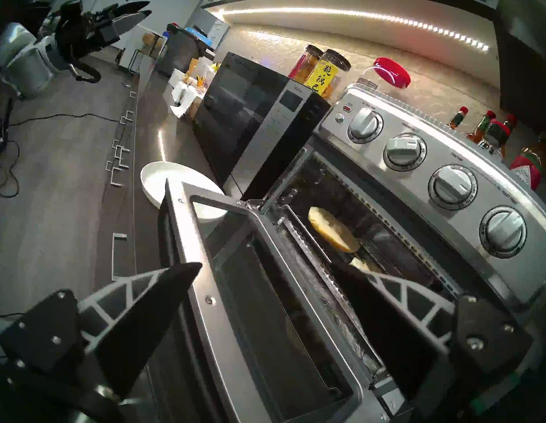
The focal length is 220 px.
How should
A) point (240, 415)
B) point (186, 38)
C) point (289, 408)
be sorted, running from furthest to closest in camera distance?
point (186, 38) → point (289, 408) → point (240, 415)

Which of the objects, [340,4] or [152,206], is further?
[340,4]

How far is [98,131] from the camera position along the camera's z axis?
1.86 metres

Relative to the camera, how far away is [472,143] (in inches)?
8.15

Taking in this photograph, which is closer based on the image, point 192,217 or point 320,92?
point 192,217

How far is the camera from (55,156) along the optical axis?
1293 mm

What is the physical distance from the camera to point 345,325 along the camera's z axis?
1.100 feet

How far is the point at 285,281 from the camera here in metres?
0.34

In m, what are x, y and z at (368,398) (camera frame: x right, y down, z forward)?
(0.113, 0.218, 0.215)

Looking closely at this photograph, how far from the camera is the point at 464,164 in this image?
0.20m

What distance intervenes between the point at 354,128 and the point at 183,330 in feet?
1.09

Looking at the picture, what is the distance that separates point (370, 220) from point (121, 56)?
18.953 ft

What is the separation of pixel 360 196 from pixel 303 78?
59.9 centimetres

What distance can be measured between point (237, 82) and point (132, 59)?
16.920 feet

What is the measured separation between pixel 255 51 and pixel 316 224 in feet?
4.80

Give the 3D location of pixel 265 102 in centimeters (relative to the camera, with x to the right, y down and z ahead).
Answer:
(-1.6, -24.4, 46.7)

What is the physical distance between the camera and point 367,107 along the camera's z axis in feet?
0.97

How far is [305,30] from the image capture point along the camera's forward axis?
98.8 cm

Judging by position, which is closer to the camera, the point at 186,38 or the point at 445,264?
the point at 445,264

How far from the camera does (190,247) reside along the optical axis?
0.765ft

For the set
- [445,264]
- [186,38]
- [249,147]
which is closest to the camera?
[445,264]

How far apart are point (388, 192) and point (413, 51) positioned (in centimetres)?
64.8

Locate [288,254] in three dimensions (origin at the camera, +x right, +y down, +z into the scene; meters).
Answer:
(0.026, 0.071, 0.363)
